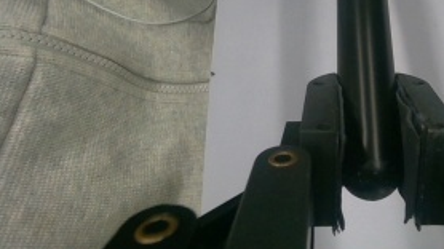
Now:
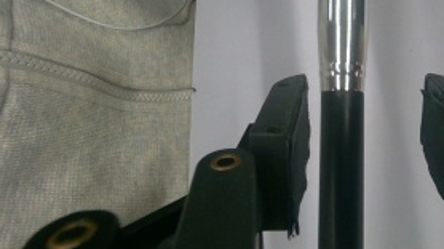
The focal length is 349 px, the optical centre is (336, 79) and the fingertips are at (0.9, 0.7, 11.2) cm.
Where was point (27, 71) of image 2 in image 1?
[54, 52]
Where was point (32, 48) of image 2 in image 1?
[61, 33]
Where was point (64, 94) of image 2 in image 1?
[87, 77]
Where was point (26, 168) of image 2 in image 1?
[46, 144]
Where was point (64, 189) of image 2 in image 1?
[81, 168]
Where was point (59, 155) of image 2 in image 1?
[79, 135]
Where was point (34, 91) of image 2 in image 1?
[59, 71]
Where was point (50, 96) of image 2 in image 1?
[74, 77]
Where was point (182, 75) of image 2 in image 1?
[204, 68]
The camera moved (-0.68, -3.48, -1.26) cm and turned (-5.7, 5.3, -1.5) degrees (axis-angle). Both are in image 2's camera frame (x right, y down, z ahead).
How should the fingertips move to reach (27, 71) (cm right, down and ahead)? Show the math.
Match in image 1: (54, 52)
Lens distortion: small
Corrected for the turn = (54, 52) rotated by (5.7, -5.3, 1.5) degrees = (-7, 4)
Shift in y = 4 - 71 = -67 px
Pixels from centre = 4 - 79 = -75 px
Depth = (focal length * move down - pixels from centre * move ahead) / shift = (349 * (-3.48) - (-75) * (-1.26)) / (-67) = (-1214.52 - 94.5) / (-67) = -1309.02 / (-67) = 19.5 cm
Right of the camera ≈ -17.5 cm
Down from the camera ≈ -0.5 cm
Offset = (right, down, depth) - fingertips = (-17.5, -0.5, 19.5) - (0.9, 0.7, 11.2) = (-18.4, -1.2, 8.3) cm
Between the fingers? no
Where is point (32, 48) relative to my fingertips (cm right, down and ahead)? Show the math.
Match in image 1: (61, 33)
Lens distortion: small
Corrected for the turn = (61, 33) rotated by (5.7, -5.3, 1.5) degrees = (0, -17)
Shift in y = -17 - 48 = -65 px
Pixels from centre = -17 - 79 = -96 px
Depth = (focal length * move down - pixels from centre * move ahead) / shift = (349 * (-3.48) - (-96) * (-1.26)) / (-65) = (-1214.52 - 120.96) / (-65) = -1335.48 / (-65) = 20.5 cm
Right of the camera ≈ -18.1 cm
Down from the camera ≈ -1.8 cm
Offset = (right, down, depth) - fingertips = (-18.1, -1.8, 20.5) - (0.9, 0.7, 11.2) = (-19.0, -2.5, 9.3) cm
Between the fingers? no
